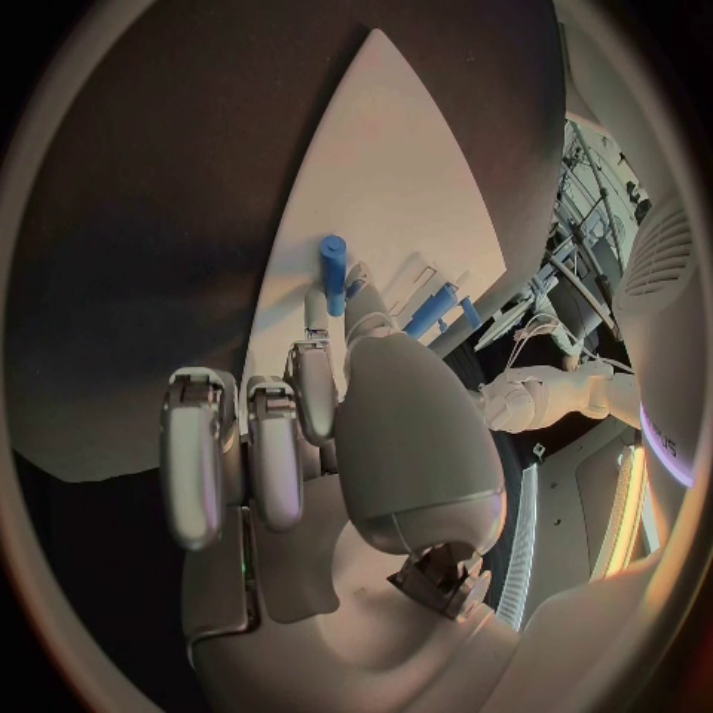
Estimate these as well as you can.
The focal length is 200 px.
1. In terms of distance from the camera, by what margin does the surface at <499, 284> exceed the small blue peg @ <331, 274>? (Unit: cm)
Measured from the camera, the surface at <499, 284> sits behind the small blue peg @ <331, 274> by 25.2 cm.
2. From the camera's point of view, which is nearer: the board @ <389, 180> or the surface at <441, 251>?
Looking at the board @ <389, 180> and the surface at <441, 251>, the camera sits closer to the board @ <389, 180>.
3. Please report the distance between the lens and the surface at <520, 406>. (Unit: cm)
The depth of the surface at <520, 406> is 30.5 cm.
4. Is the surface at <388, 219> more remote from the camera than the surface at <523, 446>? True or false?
False.
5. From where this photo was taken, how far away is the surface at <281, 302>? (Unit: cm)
The surface at <281, 302> lies at roughly 12.6 cm from the camera.
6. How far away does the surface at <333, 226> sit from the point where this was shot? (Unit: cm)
The scene depth at the surface at <333, 226> is 10.1 cm.
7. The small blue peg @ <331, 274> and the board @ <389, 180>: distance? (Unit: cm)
From the small blue peg @ <331, 274> to the board @ <389, 180> it is 5.4 cm.
